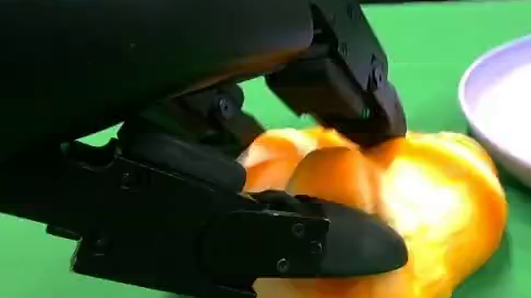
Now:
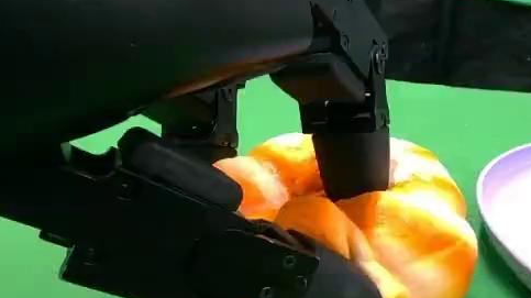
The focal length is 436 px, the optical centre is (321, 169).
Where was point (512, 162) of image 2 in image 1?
[498, 62]
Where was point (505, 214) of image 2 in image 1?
[493, 114]
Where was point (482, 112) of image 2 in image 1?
[468, 23]
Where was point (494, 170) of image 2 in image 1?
[479, 73]
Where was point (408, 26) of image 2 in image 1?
out of view
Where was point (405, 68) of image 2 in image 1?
out of view
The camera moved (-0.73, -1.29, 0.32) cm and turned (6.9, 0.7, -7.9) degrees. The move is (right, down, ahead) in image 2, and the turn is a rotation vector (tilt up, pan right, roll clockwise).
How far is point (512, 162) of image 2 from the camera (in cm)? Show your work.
Same point in image 1: (498, 62)
Lens distortion: small
Without the rotation = (498, 62) rotated by (-6.9, -0.7, 7.9) degrees = (498, 141)
Parallax in y = 141 - 162 = -21 px
Pixels from centre = 141 - 169 = -28 px
Depth = (focal length * move down - pixels from centre * move ahead) / parallax = (436 * (-1.29) - (-28) * 0.32) / (-21) = (-562.44 - (-8.96)) / (-21) = -553.48 / (-21) = 26.4 cm
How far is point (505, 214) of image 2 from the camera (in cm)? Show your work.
Same point in image 1: (493, 114)
Lens distortion: small
Without the rotation = (493, 114) rotated by (-6.9, -0.7, 7.9) degrees = (488, 190)
Parallax in y = 190 - 214 = -24 px
Pixels from centre = 190 - 169 = 21 px
Depth = (focal length * move down - pixels from centre * move ahead) / parallax = (436 * (-1.29) - 21 * 0.32) / (-24) = (-562.44 - 6.72) / (-24) = -569.16 / (-24) = 23.7 cm
